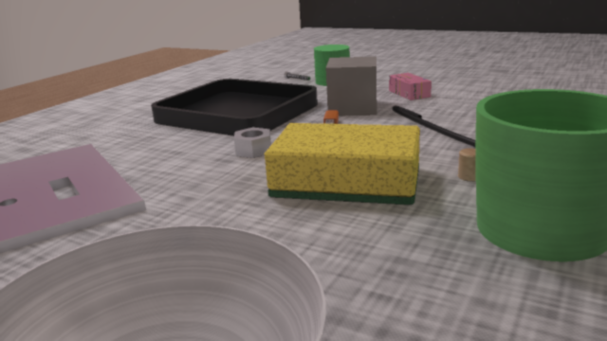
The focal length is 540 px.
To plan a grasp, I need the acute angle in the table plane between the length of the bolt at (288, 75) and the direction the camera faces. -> About 45 deg
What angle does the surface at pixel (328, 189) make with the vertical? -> About 5 deg
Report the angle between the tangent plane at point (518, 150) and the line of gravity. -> About 3 deg
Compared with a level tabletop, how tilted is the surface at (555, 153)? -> About 87 deg
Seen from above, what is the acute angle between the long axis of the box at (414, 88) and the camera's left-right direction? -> About 70 deg
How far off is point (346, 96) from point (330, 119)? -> About 0.045 m
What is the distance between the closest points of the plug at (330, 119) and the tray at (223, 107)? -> About 0.035 m
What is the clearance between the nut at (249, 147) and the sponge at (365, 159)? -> About 0.032 m
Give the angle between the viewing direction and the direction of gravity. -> About 67 deg
